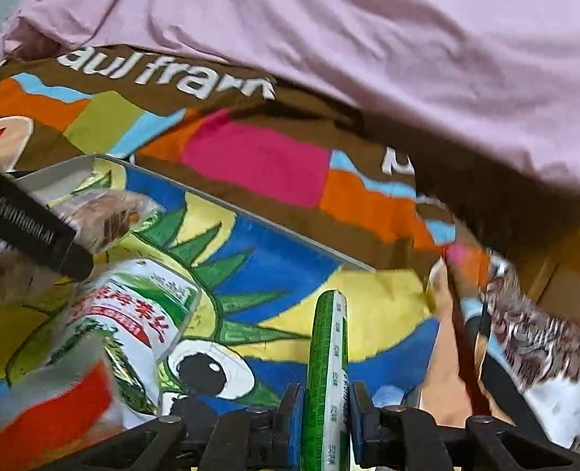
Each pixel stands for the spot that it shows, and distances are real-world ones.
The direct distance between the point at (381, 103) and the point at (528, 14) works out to 25 cm.
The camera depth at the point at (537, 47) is 40 cm.
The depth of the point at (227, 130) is 41 cm.
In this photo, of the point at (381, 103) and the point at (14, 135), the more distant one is the point at (381, 103).
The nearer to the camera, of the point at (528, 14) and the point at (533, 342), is the point at (533, 342).
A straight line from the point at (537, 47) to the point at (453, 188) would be 30 cm long.
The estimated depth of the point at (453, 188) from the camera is 65 cm.
